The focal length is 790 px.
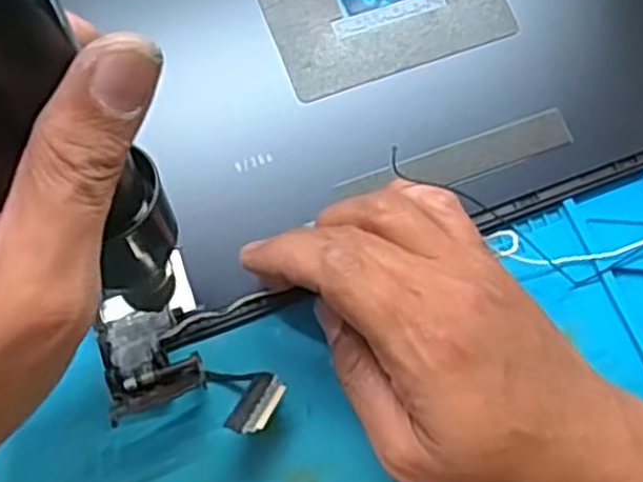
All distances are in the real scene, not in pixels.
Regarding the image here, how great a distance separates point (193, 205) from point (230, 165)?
2.6 cm

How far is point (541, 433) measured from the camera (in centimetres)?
29.0

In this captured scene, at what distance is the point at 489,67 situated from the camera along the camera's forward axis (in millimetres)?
389

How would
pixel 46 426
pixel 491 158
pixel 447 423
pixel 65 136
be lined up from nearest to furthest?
pixel 65 136, pixel 447 423, pixel 46 426, pixel 491 158

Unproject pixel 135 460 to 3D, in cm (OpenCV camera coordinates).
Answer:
(-7.7, 9.0, 34.4)

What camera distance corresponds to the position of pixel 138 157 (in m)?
0.255

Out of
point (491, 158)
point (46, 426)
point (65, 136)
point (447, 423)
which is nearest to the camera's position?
point (65, 136)

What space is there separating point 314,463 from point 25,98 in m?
0.211

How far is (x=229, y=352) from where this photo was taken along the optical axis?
1.166ft

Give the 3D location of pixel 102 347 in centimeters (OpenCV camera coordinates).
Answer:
(-9.4, 4.4, 34.9)

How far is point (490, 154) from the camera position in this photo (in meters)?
0.377

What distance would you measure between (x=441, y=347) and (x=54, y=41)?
16.7cm

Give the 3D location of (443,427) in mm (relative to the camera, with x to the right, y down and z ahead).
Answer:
(42, 64, 283)

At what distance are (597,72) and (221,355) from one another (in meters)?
0.231

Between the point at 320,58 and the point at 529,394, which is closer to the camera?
the point at 529,394

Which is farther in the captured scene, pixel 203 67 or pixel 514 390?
pixel 203 67

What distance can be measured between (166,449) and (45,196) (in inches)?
7.17

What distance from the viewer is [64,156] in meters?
0.189

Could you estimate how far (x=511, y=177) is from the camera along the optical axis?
0.376 metres

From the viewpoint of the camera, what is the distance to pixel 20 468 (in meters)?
0.339

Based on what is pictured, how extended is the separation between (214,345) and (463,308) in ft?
0.392

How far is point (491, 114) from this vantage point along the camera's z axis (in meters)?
0.386
